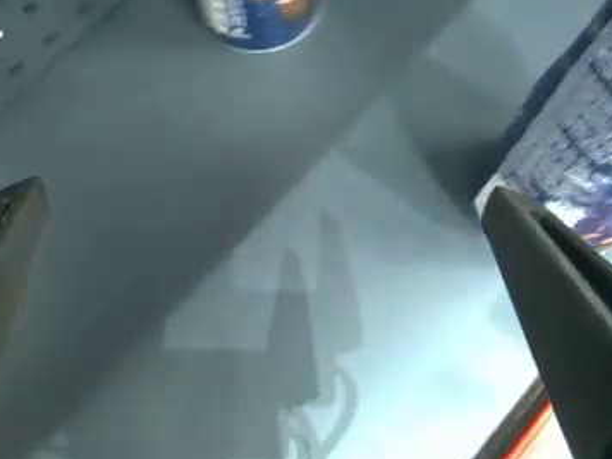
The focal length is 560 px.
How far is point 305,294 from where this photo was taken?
26.2 centimetres

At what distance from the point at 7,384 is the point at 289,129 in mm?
183

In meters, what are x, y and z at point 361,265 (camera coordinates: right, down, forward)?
(0.025, 0.017, 0.268)

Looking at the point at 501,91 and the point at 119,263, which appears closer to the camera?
the point at 119,263

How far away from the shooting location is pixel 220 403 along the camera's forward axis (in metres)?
0.244

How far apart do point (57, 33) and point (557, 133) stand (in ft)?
0.798

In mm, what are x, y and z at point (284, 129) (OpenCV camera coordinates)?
(-12, -51, 288)

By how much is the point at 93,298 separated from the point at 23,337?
0.038 metres

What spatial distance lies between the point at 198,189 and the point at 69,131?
0.257 feet

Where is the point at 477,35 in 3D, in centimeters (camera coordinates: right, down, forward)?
(8.8, -10.2, 31.3)

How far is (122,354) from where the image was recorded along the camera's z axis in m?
0.247

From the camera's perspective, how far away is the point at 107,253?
0.262m

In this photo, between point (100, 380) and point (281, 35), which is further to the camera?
point (281, 35)

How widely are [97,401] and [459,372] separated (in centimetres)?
16.0

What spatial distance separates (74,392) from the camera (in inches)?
9.47

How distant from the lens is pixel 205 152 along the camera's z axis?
11.11 inches

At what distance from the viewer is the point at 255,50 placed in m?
0.301

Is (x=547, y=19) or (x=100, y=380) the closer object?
(x=100, y=380)

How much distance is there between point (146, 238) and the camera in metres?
0.266

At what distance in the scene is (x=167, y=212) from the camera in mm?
271

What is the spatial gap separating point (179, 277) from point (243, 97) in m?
0.101
